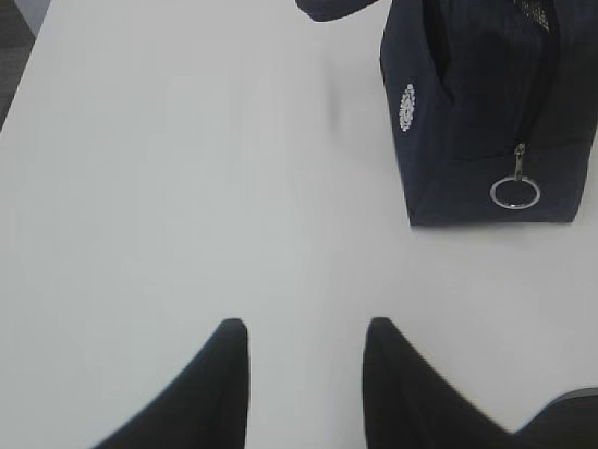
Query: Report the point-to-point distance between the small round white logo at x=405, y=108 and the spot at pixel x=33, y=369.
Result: 28.7 centimetres.
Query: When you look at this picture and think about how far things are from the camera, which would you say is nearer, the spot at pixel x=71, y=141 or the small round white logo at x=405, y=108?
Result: The small round white logo at x=405, y=108.
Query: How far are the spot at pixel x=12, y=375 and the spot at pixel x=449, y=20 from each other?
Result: 31.8 centimetres.
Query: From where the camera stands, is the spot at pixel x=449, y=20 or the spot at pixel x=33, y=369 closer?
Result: The spot at pixel x=449, y=20.
